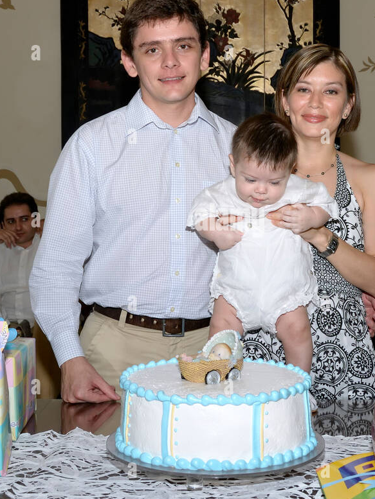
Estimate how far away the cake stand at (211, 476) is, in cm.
131.5
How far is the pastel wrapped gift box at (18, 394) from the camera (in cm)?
163.2
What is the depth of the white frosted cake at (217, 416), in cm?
132.9
